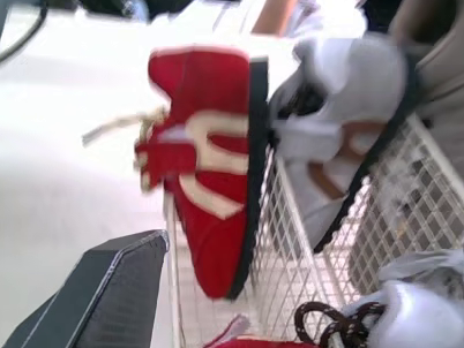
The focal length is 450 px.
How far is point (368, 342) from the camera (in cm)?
15.9
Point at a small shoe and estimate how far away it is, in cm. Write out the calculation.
Location: (202, 152)
Edge pixels: (191, 253), (210, 47)
Size in the image = √((210 - 191)² + (253 - 47)²) = 207 px
Real size ≈ 12.5 cm
Distance = focal length × real size / size in the image = 450 × 12.5 / 207 = 27.2 cm
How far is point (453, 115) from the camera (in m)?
0.25
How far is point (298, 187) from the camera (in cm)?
28.8
